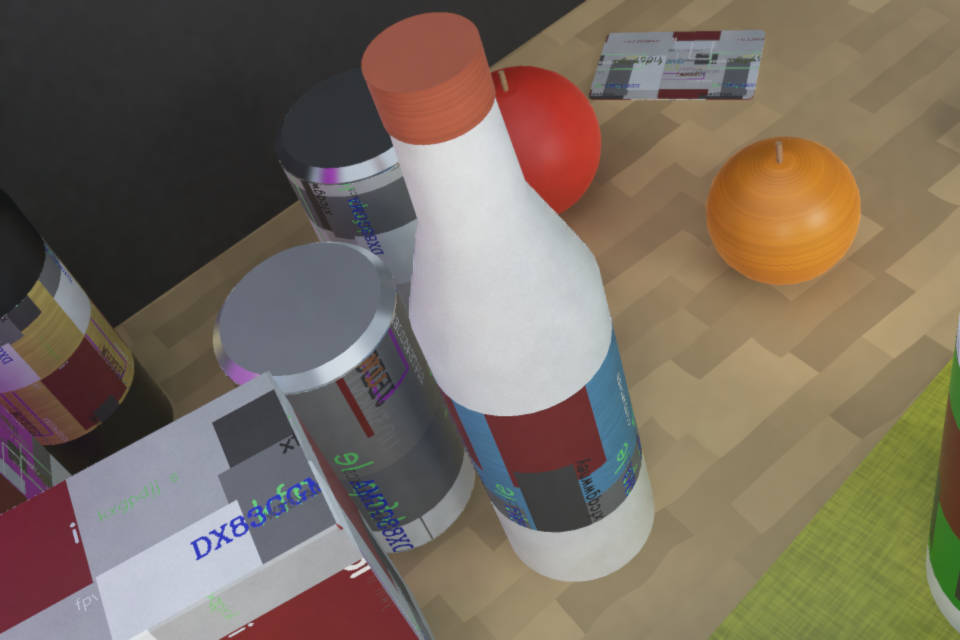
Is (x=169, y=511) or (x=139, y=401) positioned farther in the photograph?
(x=139, y=401)

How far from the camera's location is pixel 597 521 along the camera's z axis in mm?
401

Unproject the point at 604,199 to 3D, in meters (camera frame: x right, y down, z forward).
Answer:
(0.061, -0.059, 0.554)

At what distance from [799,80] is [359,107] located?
248 millimetres

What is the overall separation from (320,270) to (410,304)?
6.1cm

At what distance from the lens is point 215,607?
0.289 metres

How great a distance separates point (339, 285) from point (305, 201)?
0.073 m

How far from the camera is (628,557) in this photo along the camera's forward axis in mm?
431

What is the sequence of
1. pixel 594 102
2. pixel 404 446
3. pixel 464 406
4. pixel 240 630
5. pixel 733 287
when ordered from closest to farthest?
pixel 240 630, pixel 464 406, pixel 404 446, pixel 733 287, pixel 594 102

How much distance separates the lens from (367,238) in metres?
0.450

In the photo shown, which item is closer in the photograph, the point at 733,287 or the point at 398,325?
the point at 398,325

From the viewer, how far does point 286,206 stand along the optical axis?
605 millimetres

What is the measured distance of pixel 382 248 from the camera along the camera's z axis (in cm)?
45.5

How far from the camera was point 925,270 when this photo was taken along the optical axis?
1.588 ft

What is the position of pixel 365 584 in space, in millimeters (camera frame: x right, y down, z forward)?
(-32, 73, 313)

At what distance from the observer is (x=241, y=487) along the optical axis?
305 millimetres

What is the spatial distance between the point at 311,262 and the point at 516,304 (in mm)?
107

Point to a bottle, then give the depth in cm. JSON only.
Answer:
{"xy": [510, 312], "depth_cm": 31.8}
